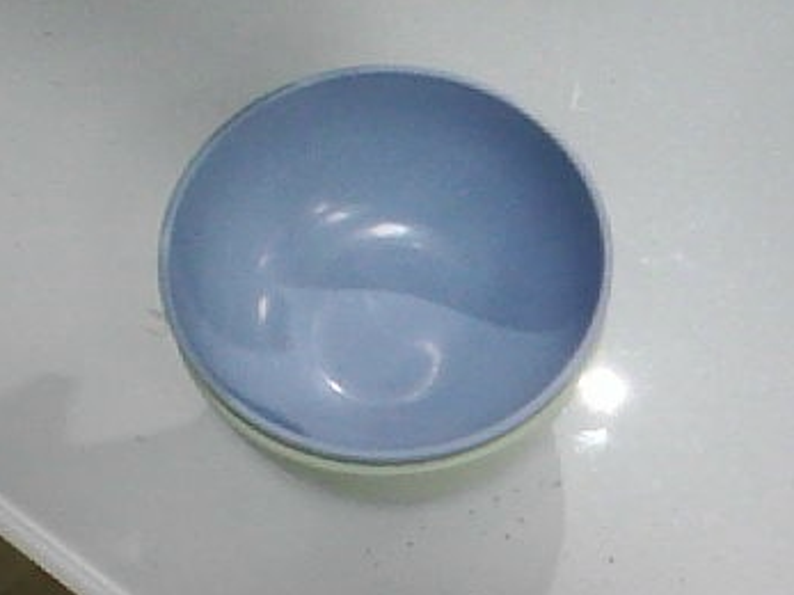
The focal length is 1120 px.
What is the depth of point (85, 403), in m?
0.40
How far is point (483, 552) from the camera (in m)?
0.37
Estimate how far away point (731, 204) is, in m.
0.44
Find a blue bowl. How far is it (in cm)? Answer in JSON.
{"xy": [383, 255], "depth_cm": 39.7}
